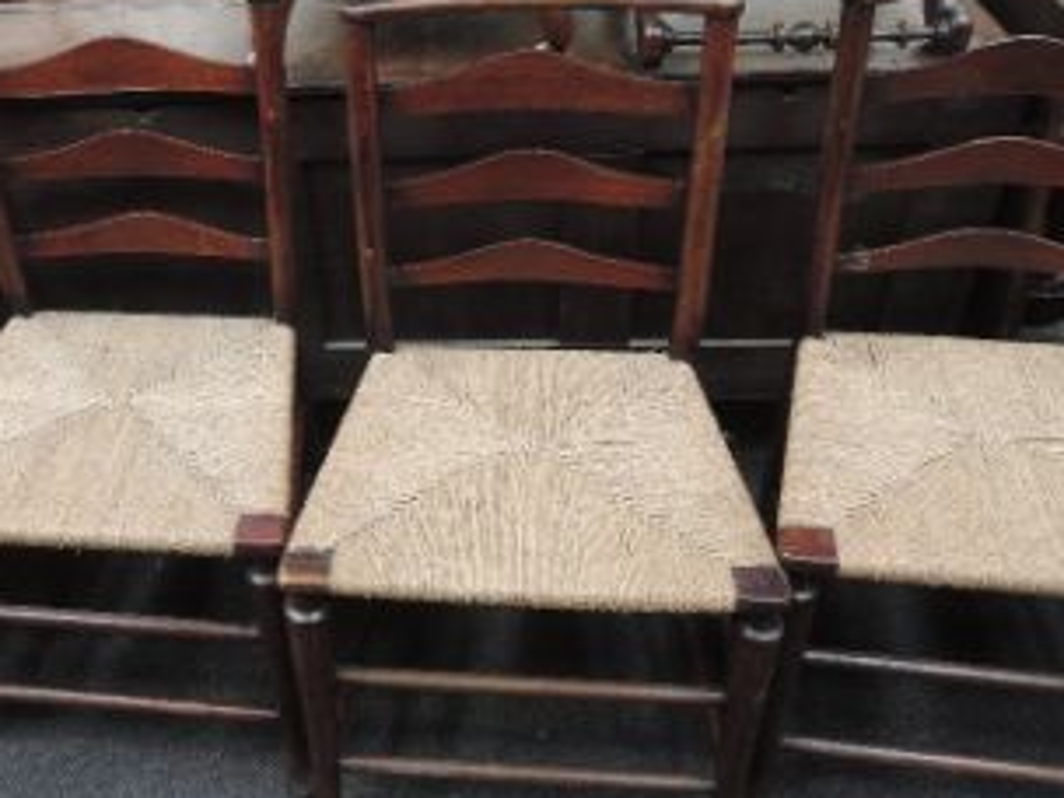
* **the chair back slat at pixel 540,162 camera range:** 1.94 metres.
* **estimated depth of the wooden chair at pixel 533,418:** 1.92 metres.
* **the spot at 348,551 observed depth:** 1.77 metres.
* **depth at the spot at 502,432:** 1.90 metres.
